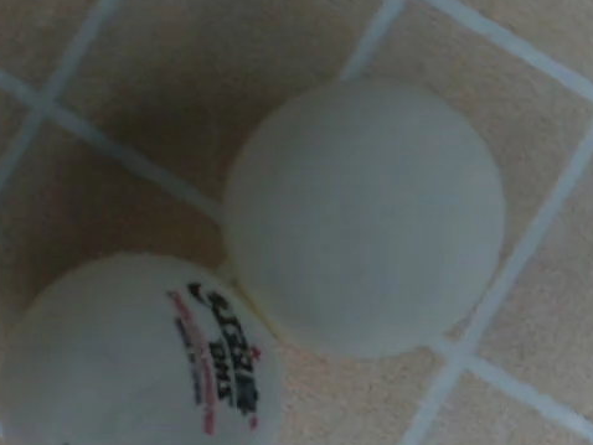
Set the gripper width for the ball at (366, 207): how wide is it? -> 1.5 in
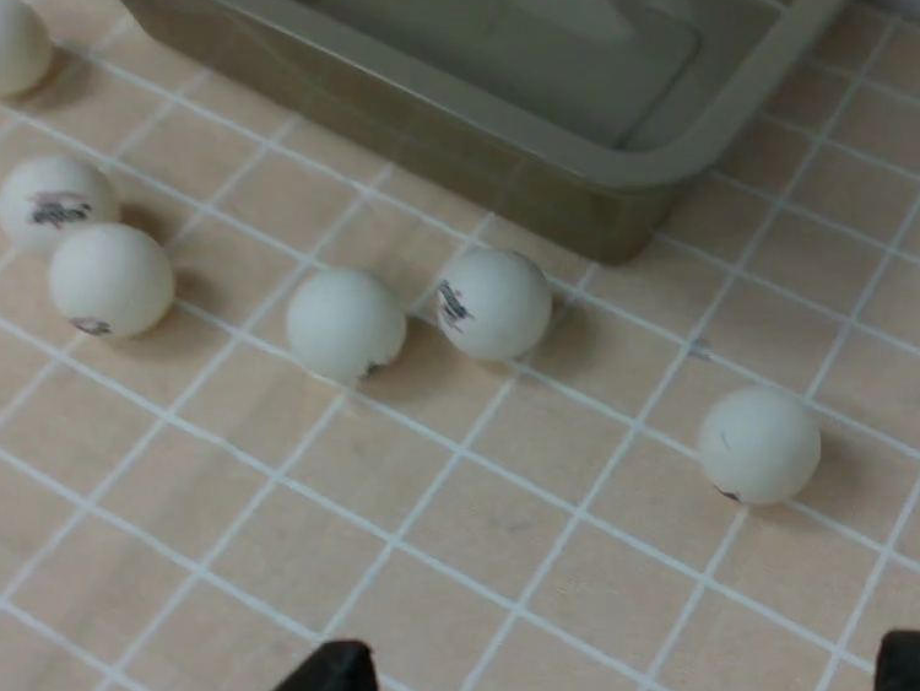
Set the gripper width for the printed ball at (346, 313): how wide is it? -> 1.5 in
